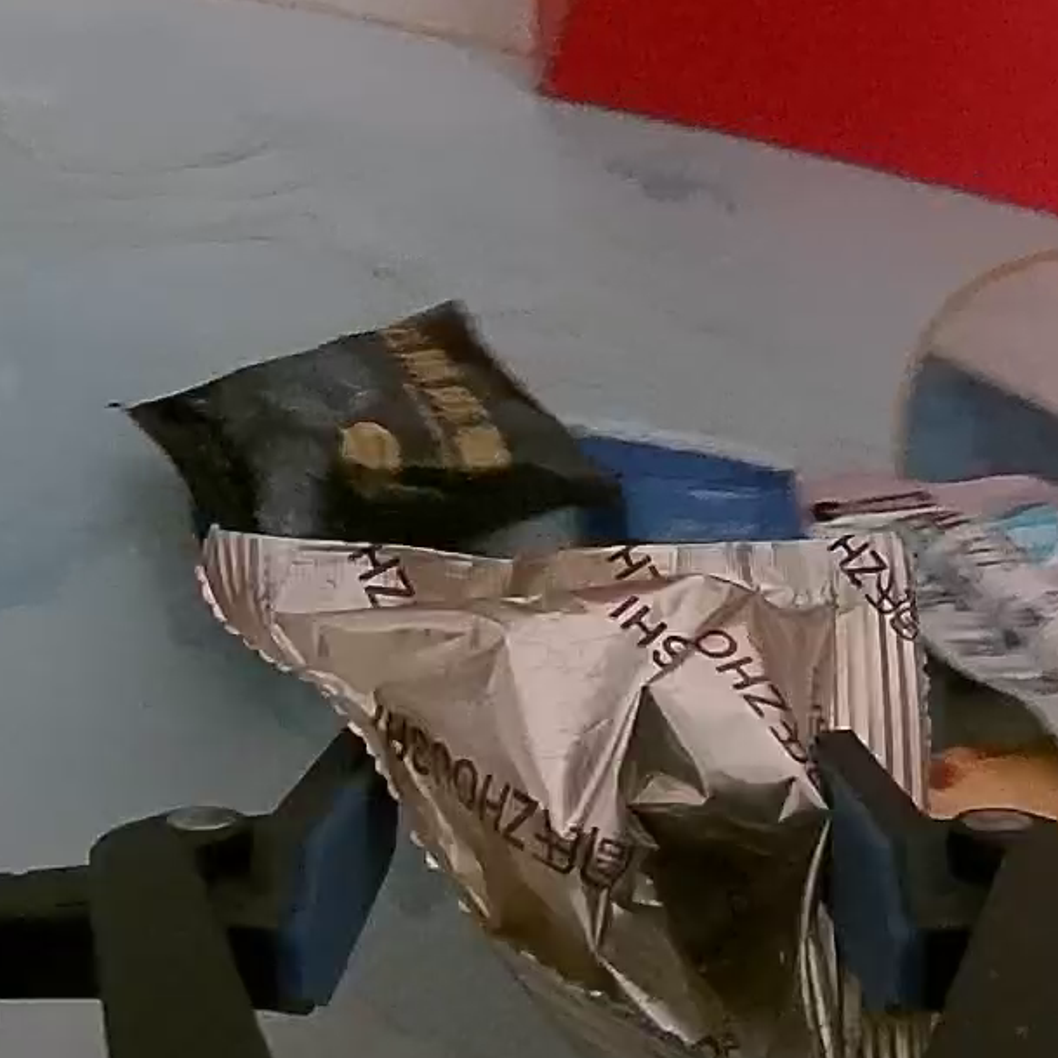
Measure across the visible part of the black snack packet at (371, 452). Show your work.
Real size ≈ 6.2 cm
Edges: (195, 508), (535, 401)
Size in the image = √((535 - 195)² + (508 - 401)²) = 356 px
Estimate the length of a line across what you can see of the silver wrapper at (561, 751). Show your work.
Real size ≈ 5.3 cm
Edges: (559, 1014), (564, 551)
Size in the image = √((564 - 559)² + (1014 - 551)²) = 463 px
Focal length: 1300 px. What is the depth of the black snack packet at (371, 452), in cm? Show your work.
Distance = focal length · real size / size in the image = 1300 · 6.2 / 356 = 22.6 cm
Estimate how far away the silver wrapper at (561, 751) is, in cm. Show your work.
Distance = focal length · real size / size in the image = 1300 · 5.3 / 463 = 14.9 cm
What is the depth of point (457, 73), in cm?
32.3
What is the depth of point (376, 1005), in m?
0.183
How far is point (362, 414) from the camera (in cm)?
21.2
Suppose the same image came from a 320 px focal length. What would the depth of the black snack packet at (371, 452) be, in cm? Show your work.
Distance = focal length · real size / size in the image = 320 · 6.2 / 356 = 5.6 cm
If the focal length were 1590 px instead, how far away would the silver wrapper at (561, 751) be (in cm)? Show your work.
Distance = focal length · real size / size in the image = 1590 · 5.3 / 463 = 18.2 cm
